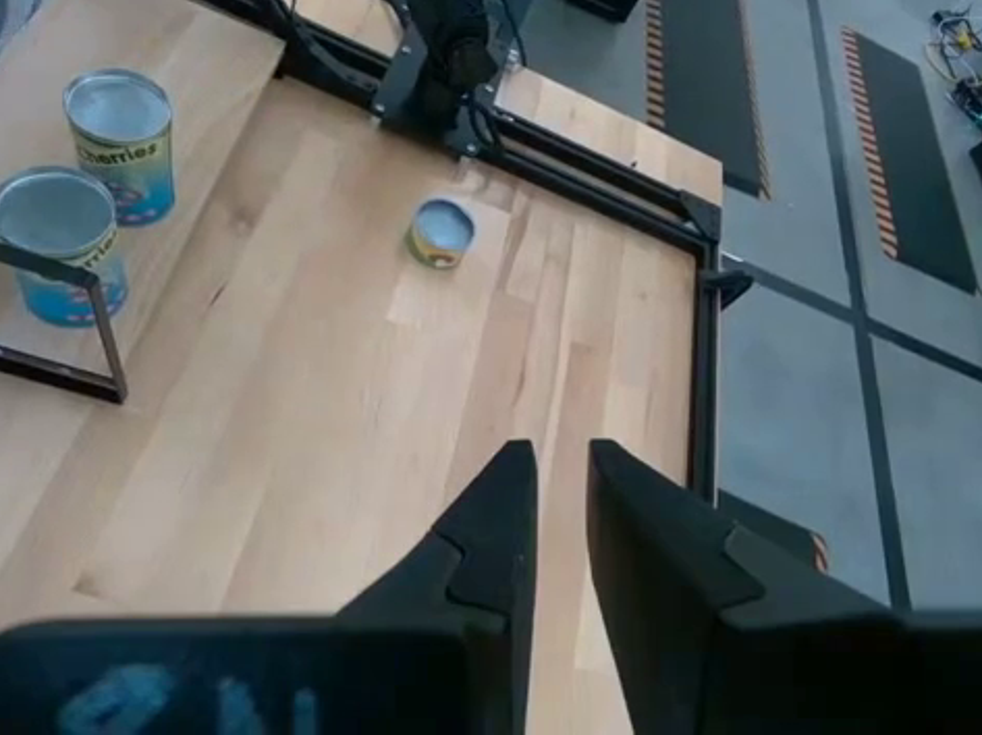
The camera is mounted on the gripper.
For a 0.03 meters opening, is the can at (117,109) narrow enough? Return a boolean.
False

Report the longest visible dimension of the can at (117,109).
About 0.11 meters.

Please report the distance between the lens and the can at (117,109).
About 0.47 meters.

